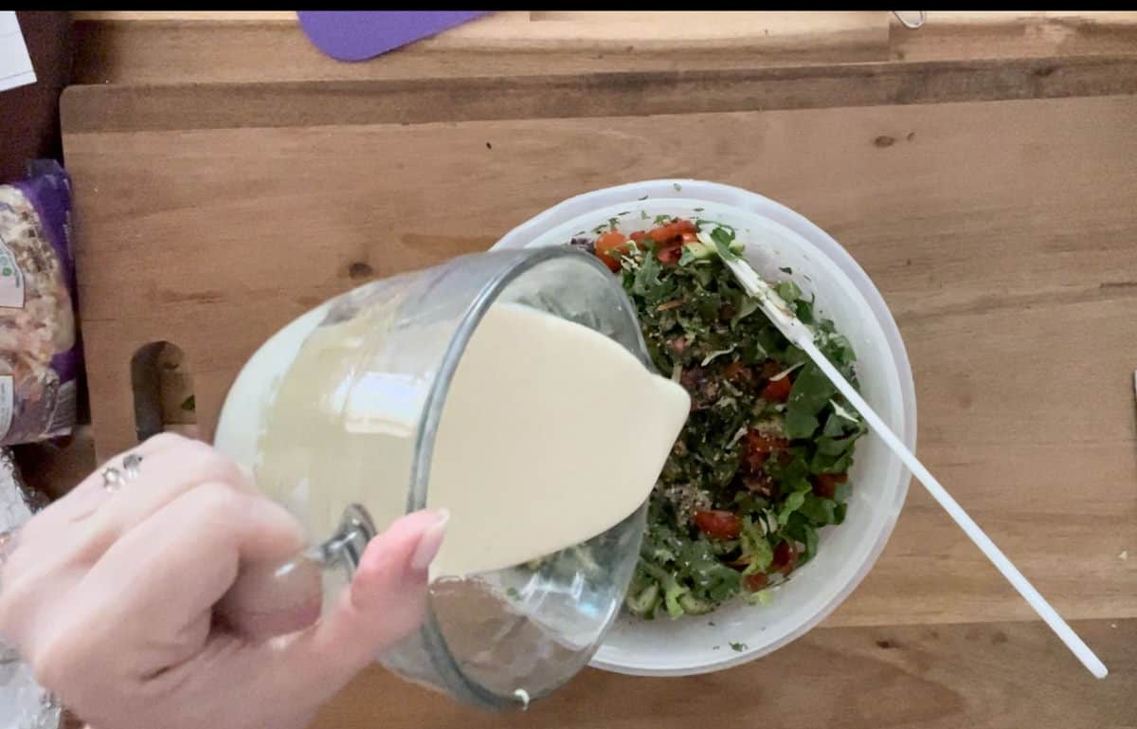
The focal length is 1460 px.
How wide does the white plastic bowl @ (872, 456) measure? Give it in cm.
approximately 21.6 cm
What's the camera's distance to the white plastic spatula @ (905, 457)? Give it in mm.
approximately 655 mm
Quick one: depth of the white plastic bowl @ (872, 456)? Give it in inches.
approximately 27.8 in
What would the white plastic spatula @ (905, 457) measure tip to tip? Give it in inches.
approximately 10.6 in
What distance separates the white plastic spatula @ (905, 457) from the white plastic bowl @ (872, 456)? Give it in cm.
approximately 5.1 cm
